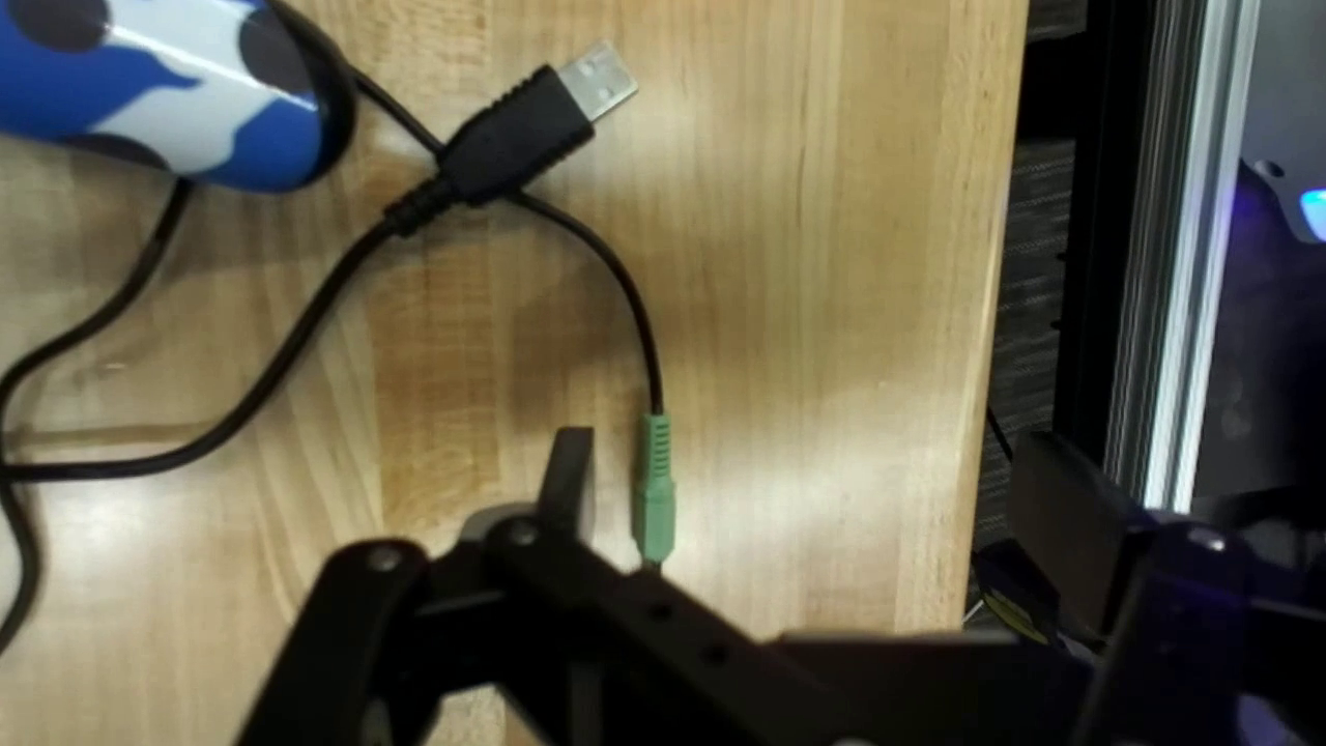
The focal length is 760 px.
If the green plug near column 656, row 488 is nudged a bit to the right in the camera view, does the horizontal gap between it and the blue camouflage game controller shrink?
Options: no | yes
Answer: no
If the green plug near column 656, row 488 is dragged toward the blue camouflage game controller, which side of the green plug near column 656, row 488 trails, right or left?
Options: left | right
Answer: right
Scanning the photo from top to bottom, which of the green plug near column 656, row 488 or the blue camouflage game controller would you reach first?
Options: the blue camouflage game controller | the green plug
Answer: the blue camouflage game controller
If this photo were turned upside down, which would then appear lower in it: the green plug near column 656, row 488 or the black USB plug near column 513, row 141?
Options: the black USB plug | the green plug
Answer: the black USB plug
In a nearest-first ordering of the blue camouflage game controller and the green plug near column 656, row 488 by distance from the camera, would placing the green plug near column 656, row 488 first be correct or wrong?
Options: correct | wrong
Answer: wrong
